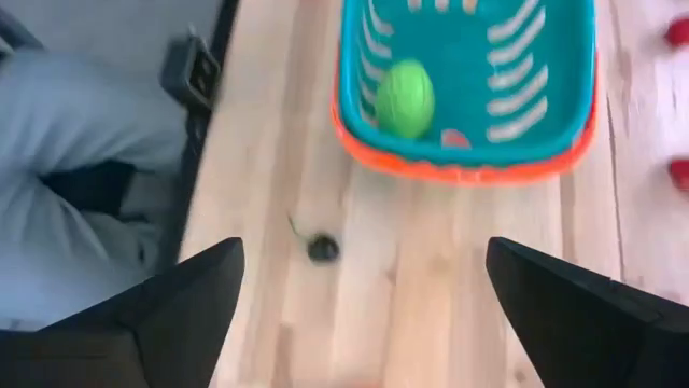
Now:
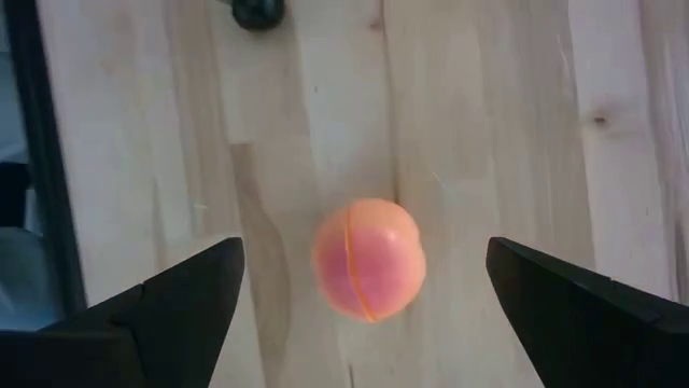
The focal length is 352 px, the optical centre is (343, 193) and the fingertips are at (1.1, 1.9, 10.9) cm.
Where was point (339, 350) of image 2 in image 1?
out of view
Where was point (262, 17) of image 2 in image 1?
[323, 255]
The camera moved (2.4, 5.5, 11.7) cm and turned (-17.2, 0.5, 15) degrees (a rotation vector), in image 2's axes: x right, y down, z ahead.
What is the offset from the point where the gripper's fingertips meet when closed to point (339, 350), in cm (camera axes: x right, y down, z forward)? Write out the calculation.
In image 1: out of view, so can't triangulate
Depth by eye: about 18.9 cm
Right of the camera = (x - centre x) * depth / focal length = (339 - 343) * 18.9 / 352 = -0.2 cm
Down from the camera = (y - centre y) * depth / focal length = (350 - 193) * 18.9 / 352 = 8.4 cm
From the fingertips = (right, down, depth) - fingertips = (-0.2, 8.4, 18.9) - (1.1, 1.9, 10.9) = (-1.3, 6.5, 8.0) cm
Between the fingers? no
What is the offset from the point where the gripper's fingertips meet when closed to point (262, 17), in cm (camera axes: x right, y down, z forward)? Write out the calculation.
In image 1: (323, 255)
Lens distortion: small
Corrected for the turn = (323, 255) rotated by (17.2, -0.5, -15) degrees = (323, 153)
Disparity in y = 153 - 17 = 136 px
Pixels from centre = 153 - 193 = -40 px
Depth = (focal length * move down - pixels from centre * move ahead) / disparity = (352 * 5.5 - (-40) * 11.7) / 136 = (1936 - (-468)) / 136 = 2404 / 136 = 17.7 cm
Right of the camera = (x - centre x) * depth / focal length = (262 - 343) * 17.7 / 352 = -4.1 cm
Down from the camera = (y - centre y) * depth / focal length = (17 - 193) * 17.7 / 352 = -8.8 cm
From the fingertips = (right, down, depth) - fingertips = (-4.1, -8.8, 17.7) - (1.1, 1.9, 10.9) = (-5.2, -10.7, 6.8) cm
Between the fingers? no
